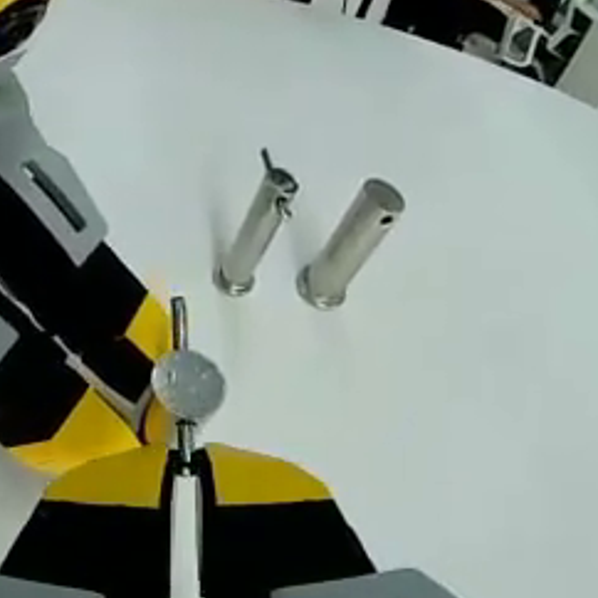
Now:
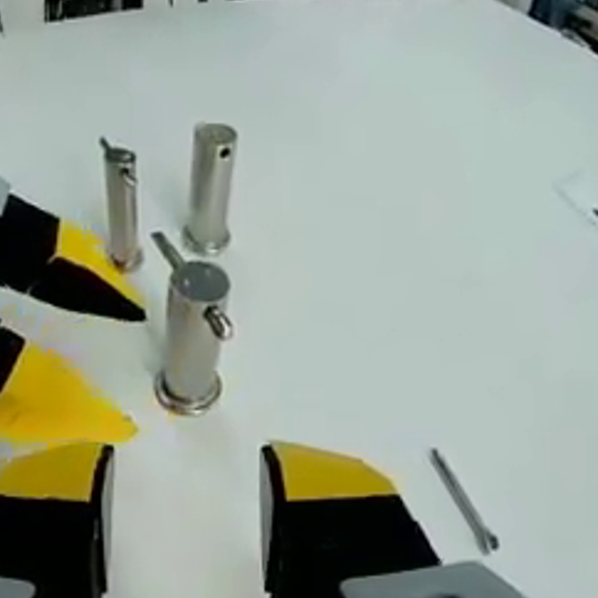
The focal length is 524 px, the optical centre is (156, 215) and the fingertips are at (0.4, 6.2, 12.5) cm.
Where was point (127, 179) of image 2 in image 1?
[280, 208]
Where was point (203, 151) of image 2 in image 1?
[363, 207]
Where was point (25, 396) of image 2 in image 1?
[75, 435]
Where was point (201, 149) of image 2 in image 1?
[362, 204]
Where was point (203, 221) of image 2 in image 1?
[328, 274]
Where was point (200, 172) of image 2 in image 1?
[349, 226]
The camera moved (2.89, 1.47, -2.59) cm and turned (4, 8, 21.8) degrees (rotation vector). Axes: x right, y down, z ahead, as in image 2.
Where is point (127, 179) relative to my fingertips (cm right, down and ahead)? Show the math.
In image 1: (280, 208)
Lens distortion: small
Corrected for the turn = (280, 208) rotated by (-4, -8, -21.8) degrees = (202, 213)
Shift in x = 202 - 127 = 75 px
Pixels from centre = 202 - 156 = 46 px
Depth = (focal length × move right - pixels from centre × move ahead) / shift = (524 × 2.89 - 46 × (-2.59)) / 75 = (1514.36 - (-119.14)) / 75 = 1633.5 / 75 = 21.8 cm
Right of the camera = (x - centre x) × depth / focal length = (127 - 156) × 21.8 / 524 = -1.2 cm
Down from the camera = (y - centre y) × depth / focal length = (179 - 215) × 21.8 / 524 = -1.5 cm
From the fingertips = (right, down, depth) - fingertips = (-1.2, -1.5, 21.8) - (0.4, 6.2, 12.5) = (-1.6, -7.7, 9.3) cm
Is that point where the fingertips would close? no
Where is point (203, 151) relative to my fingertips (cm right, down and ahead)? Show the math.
In image 1: (363, 207)
Lens distortion: too large to triangulate
Estimated depth ≈ 23.4 cm
Right of the camera = (x - centre x) × depth / focal length = (203 - 156) × 23.4 / 524 = 2.1 cm
Down from the camera = (y - centre y) × depth / focal length = (151 - 215) × 23.4 / 524 = -2.9 cm
From the fingertips = (right, down, depth) - fingertips = (2.1, -2.9, 23.4) - (0.4, 6.2, 12.5) = (1.7, -9.1, 10.9) cm
Is that point where the fingertips would close? no
